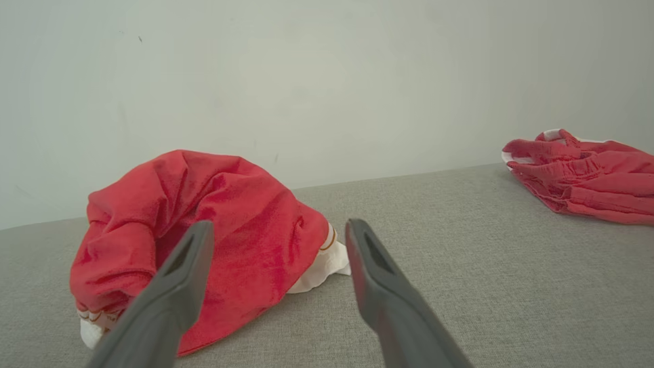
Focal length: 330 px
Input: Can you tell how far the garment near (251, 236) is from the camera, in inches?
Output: The garment near (251, 236) has a depth from the camera of 9.5 inches.
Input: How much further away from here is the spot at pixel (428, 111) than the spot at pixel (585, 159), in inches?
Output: Along the viewing axis, the spot at pixel (428, 111) lies beyond the spot at pixel (585, 159) by 11.0 inches.
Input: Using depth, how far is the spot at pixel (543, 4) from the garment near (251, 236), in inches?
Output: The spot at pixel (543, 4) and the garment near (251, 236) are 22.7 inches apart.
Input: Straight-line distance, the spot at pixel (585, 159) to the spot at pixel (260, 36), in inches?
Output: The actual distance between the spot at pixel (585, 159) and the spot at pixel (260, 36) is close to 18.8 inches.
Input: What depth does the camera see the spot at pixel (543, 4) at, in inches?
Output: Seen from the camera, the spot at pixel (543, 4) lies at a depth of 21.6 inches.
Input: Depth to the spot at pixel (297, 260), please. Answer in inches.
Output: Seen from the camera, the spot at pixel (297, 260) lies at a depth of 9.3 inches.
